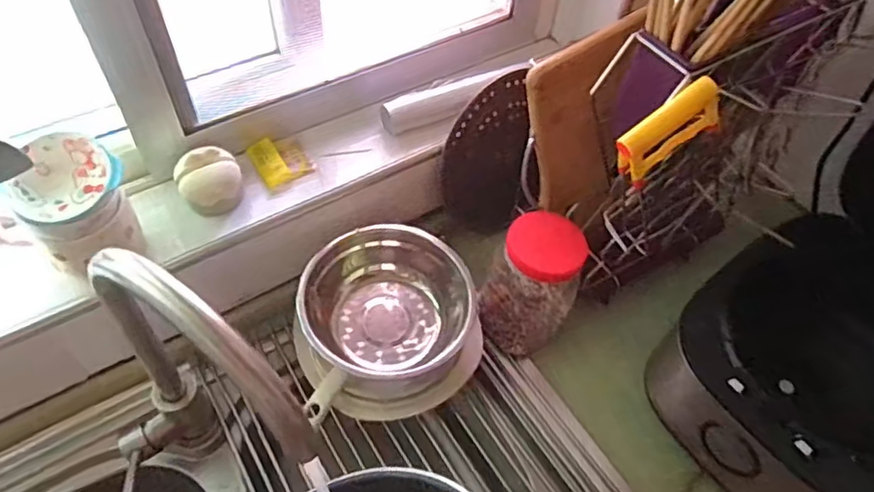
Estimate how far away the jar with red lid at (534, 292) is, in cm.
71.2
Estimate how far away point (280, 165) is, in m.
0.683
